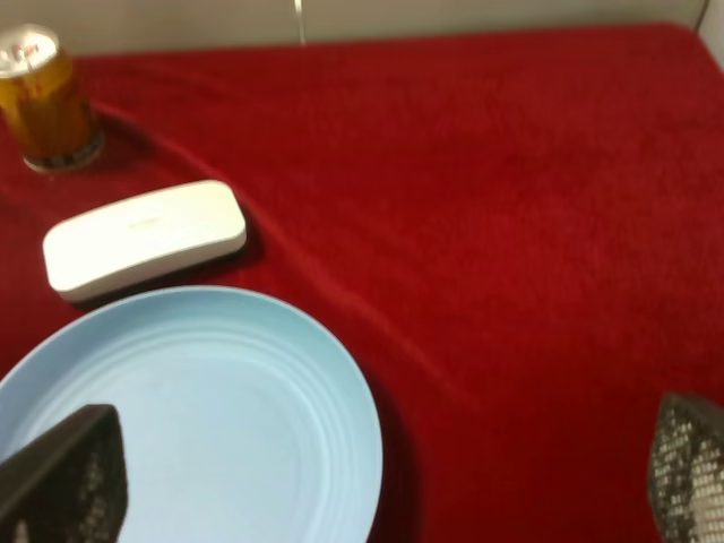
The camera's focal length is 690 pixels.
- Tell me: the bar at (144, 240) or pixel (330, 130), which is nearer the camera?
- the bar at (144, 240)
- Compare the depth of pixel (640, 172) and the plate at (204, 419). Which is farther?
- pixel (640, 172)
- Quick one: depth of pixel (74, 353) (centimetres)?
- 41.2 centimetres
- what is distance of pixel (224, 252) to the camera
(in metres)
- 0.463 metres
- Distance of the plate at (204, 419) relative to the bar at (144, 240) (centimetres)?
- 12.8 centimetres
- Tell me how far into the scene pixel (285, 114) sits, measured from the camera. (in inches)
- 22.7 inches
